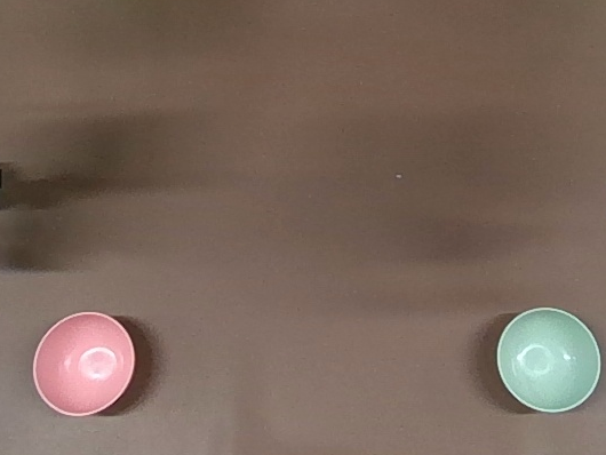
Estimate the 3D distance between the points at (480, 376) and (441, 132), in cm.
36.4
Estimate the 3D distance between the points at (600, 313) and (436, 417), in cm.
27.1
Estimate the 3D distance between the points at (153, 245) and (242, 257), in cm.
13.3
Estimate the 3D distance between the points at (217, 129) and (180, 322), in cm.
29.8
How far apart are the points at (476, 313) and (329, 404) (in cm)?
23.7
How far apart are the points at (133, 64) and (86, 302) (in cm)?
38.4
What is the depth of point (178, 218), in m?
1.111
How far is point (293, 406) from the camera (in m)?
1.015
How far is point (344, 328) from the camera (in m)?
1.049
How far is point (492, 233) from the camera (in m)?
1.093
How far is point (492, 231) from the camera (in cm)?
109.4
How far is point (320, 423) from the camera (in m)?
1.008
